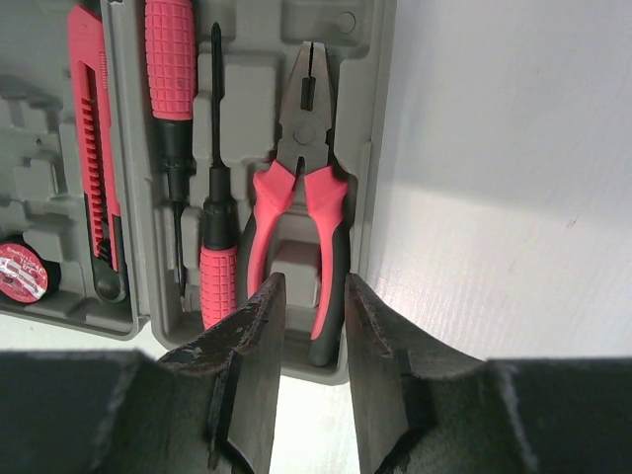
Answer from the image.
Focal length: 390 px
If the grey tool case at [42, 207] were pushed to the right in the image, would it end up nearer the photo's centre? Yes
Mirror this picture across its vertical midline: is the grey tool case at [42, 207] now right or left of centre? Right
